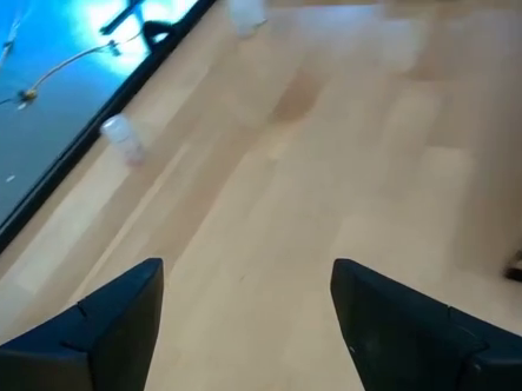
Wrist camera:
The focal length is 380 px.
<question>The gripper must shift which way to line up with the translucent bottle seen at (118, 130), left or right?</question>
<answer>left</answer>
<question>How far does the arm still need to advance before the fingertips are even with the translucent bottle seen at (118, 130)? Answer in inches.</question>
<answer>15.5</answer>
